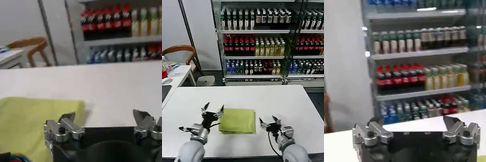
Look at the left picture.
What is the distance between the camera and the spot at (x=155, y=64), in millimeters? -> The spot at (x=155, y=64) is at a depth of 501 mm.
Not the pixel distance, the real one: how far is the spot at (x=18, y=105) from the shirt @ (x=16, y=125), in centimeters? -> The actual distance between the spot at (x=18, y=105) and the shirt @ (x=16, y=125) is close to 9.3 cm.
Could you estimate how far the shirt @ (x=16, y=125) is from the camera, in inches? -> The depth of the shirt @ (x=16, y=125) is 13.8 in.
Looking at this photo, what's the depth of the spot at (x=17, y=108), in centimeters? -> The spot at (x=17, y=108) is at a depth of 41.5 cm.
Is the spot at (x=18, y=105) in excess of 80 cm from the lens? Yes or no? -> no
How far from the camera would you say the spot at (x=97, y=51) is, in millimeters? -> Along the camera's viewing axis, the spot at (x=97, y=51) is 1509 mm out.
